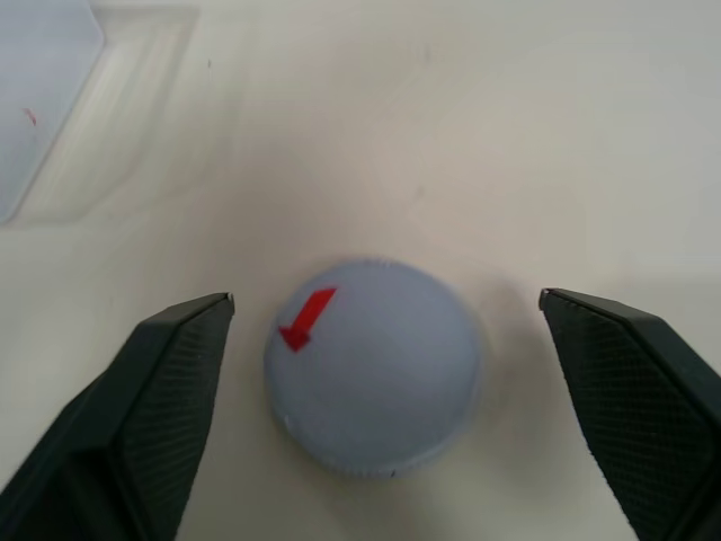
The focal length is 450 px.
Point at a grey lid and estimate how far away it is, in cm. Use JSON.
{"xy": [374, 395], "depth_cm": 9.3}
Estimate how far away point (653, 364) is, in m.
0.065
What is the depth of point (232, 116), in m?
0.165
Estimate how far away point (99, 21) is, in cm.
19.5
